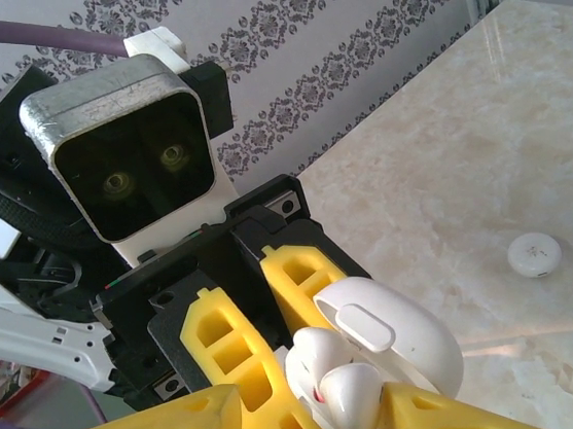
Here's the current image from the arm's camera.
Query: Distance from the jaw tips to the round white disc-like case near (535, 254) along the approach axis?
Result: 29.6 cm.
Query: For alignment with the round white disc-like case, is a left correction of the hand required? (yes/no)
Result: No.
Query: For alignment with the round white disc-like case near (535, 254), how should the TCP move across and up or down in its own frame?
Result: Right by 23.0 cm and down by 10.8 cm.
